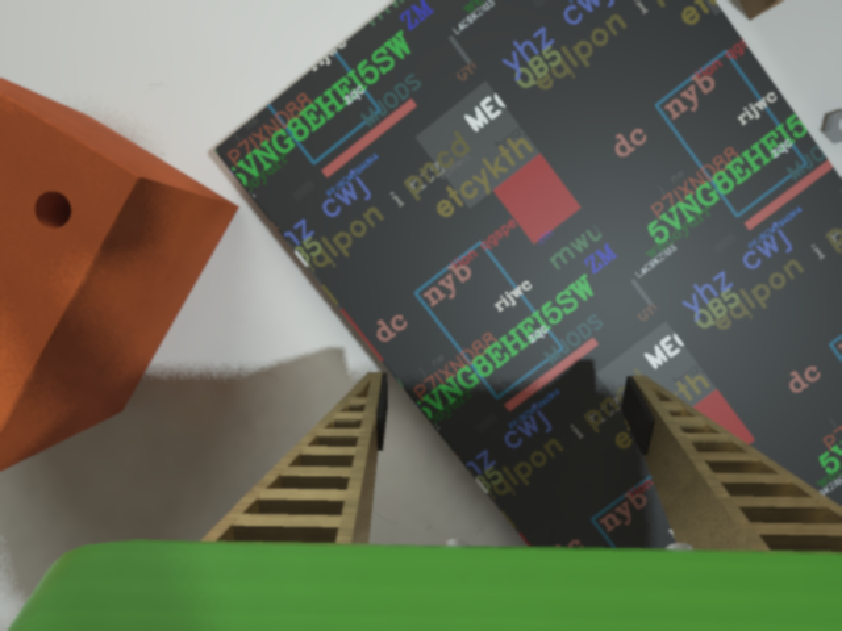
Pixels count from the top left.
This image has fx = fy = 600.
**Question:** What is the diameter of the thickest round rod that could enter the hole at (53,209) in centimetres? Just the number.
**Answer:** 0.8

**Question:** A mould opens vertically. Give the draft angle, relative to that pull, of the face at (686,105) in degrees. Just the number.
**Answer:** 90

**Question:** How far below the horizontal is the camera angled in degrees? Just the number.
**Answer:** 85

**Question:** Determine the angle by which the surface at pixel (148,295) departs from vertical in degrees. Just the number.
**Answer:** 0

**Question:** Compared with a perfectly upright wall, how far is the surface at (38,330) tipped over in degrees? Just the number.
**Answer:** 90

